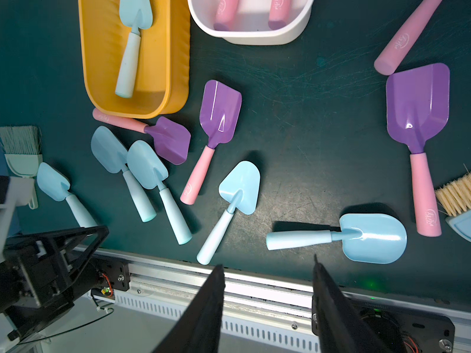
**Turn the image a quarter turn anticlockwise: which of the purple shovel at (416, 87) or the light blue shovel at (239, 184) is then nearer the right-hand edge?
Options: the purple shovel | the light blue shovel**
the light blue shovel

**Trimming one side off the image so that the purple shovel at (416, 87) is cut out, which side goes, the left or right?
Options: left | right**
right

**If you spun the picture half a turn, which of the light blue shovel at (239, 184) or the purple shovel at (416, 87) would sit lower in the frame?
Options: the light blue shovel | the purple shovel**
the purple shovel

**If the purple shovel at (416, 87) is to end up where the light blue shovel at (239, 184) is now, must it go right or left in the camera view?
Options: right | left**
left

